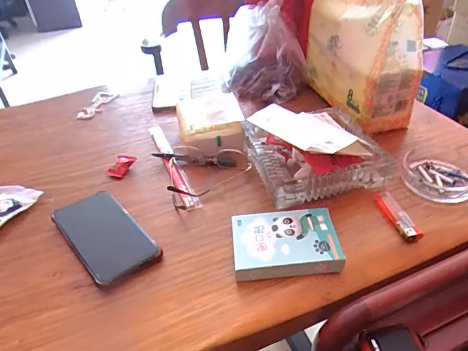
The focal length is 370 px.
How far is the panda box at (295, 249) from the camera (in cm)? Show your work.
Edges: (233, 251), (339, 240)
True size across the view ~ 12.7 cm
Size in pixels = sqrt((339 - 233)**2 + (251 - 240)**2) = 107 px
Distance from the camera = focal length * true size / size in pixels = 370 * 12.7 / 107 = 43.9 cm
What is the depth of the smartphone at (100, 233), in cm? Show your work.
Edges: (81, 199), (132, 272)
True size across the view ~ 10.8 cm
Size in pixels = sqrt((132 - 81)**2 + (272 - 199)**2) = 89 px
Distance from the camera = focal length * true size / size in pixels = 370 * 10.8 / 89 = 44.9 cm
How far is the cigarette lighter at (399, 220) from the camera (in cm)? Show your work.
Edges: (378, 194), (417, 241)
True size across the view ~ 7.9 cm
Size in pixels = sqrt((417 - 378)**2 + (241 - 194)**2) = 61 px
Distance from the camera = focal length * true size / size in pixels = 370 * 7.9 / 61 = 47.9 cm
